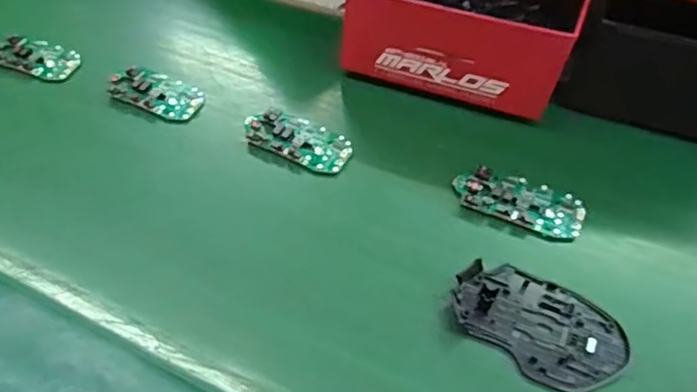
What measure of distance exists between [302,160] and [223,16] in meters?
0.22

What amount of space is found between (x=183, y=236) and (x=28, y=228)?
0.14m

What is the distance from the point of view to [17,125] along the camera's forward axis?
540 millimetres

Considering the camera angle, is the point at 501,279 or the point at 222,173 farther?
the point at 222,173

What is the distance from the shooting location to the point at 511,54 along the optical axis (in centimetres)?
49.6

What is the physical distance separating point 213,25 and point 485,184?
32.9cm

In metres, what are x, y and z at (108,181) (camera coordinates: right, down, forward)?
(-0.217, -0.013, 0.518)

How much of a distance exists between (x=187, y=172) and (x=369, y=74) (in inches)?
7.56

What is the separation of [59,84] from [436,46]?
0.36 meters

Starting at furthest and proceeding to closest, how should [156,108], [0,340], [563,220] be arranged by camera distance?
1. [156,108]
2. [563,220]
3. [0,340]

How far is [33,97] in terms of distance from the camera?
556 mm

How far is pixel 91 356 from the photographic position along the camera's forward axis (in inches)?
15.91

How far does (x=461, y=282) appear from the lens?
450mm

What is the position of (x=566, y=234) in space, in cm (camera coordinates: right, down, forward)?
(16.6, 3.0, 48.4)

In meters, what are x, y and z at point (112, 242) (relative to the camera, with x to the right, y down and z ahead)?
(-0.203, 0.040, 0.492)

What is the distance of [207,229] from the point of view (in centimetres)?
49.9

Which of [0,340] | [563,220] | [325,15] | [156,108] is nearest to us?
[0,340]

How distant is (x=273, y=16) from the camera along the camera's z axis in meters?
0.64

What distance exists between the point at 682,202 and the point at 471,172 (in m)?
0.17

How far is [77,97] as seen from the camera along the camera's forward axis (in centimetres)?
55.6

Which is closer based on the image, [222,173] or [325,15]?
[222,173]

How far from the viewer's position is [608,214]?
50.9 cm
